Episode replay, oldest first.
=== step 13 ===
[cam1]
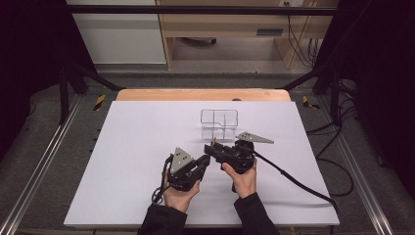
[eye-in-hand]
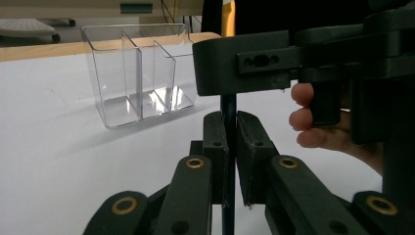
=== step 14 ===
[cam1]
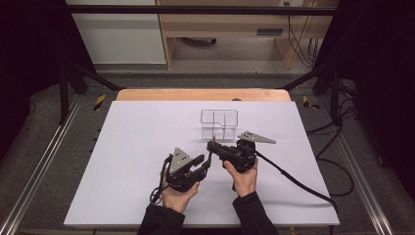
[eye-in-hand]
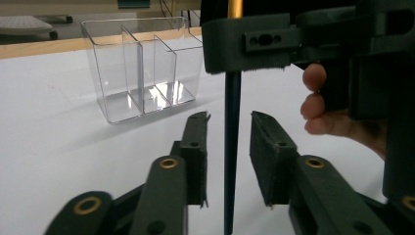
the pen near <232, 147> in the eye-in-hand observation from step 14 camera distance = 3.7 inches
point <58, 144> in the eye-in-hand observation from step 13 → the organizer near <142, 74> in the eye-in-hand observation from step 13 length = 4.7 inches
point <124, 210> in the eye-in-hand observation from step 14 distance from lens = 2.6 inches
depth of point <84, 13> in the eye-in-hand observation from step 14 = 49.1 inches
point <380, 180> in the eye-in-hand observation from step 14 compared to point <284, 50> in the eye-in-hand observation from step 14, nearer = point <284, 50> in the eye-in-hand observation from step 14
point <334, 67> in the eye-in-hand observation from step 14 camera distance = 5.7 inches
